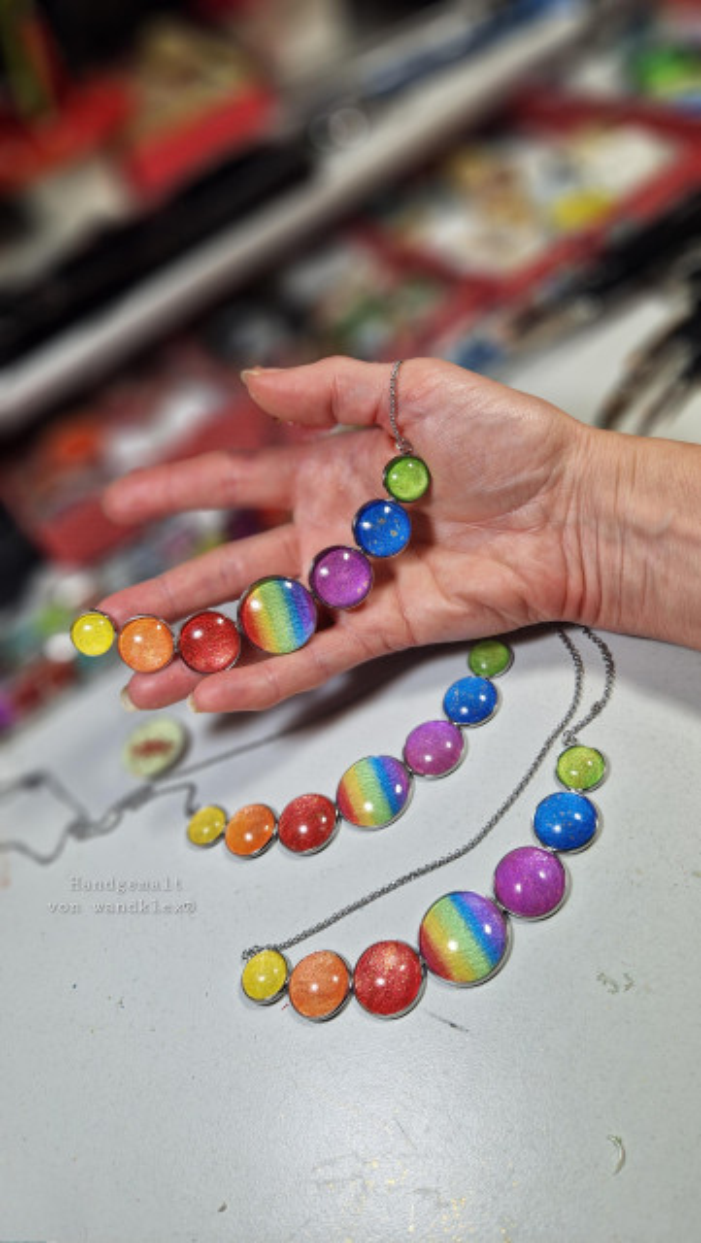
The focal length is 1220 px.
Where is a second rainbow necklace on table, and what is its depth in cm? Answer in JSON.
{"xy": [455, 915], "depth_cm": 32.9}
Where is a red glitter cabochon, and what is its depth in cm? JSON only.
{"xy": [389, 979], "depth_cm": 32.5}
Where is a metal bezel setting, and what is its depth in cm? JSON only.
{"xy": [496, 968], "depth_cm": 32.2}
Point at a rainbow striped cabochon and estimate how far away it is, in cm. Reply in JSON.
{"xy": [465, 939], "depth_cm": 32.5}
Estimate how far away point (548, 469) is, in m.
0.357
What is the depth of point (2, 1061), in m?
0.338
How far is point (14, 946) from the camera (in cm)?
35.9
